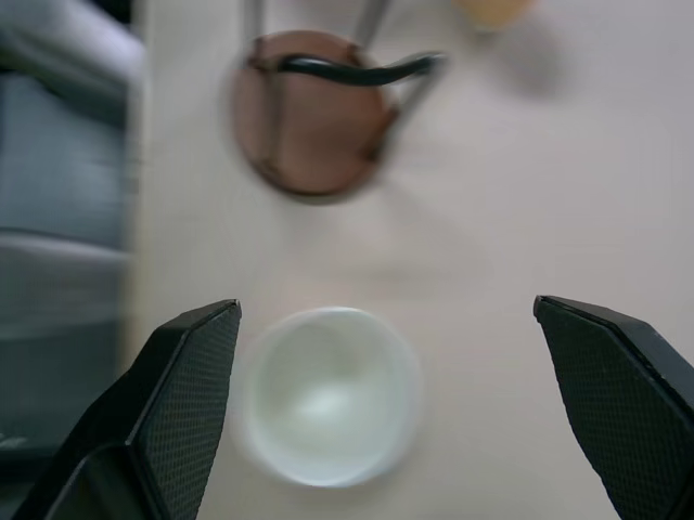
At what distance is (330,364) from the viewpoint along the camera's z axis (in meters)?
0.260

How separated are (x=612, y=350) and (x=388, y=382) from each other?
202 mm

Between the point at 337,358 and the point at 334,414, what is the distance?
0.034m

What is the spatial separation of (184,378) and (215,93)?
0.781 ft

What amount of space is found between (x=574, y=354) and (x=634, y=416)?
2.0 centimetres

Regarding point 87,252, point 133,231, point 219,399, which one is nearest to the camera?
point 219,399

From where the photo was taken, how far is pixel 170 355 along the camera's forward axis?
6.9 cm

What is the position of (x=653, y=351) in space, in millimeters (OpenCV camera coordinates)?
(51, 15, 69)

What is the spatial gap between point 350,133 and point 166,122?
114mm

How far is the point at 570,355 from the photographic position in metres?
0.089

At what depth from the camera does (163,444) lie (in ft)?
0.205

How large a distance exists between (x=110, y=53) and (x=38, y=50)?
0.219 feet

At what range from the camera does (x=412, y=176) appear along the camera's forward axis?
0.290m

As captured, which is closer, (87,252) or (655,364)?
(655,364)

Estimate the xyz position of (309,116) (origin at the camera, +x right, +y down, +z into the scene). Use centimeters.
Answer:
(-2.0, -9.2, 27.4)

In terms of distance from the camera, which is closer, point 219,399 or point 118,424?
point 118,424

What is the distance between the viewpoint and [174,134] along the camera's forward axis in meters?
0.259

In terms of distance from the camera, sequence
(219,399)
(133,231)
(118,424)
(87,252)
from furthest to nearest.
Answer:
1. (87,252)
2. (133,231)
3. (219,399)
4. (118,424)

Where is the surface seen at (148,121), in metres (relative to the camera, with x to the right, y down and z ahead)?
(-0.117, -0.084, 0.257)

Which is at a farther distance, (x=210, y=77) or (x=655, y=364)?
(x=210, y=77)

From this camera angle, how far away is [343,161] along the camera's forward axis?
0.276 m

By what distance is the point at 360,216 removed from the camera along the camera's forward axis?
0.916ft

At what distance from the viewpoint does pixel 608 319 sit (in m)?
0.078
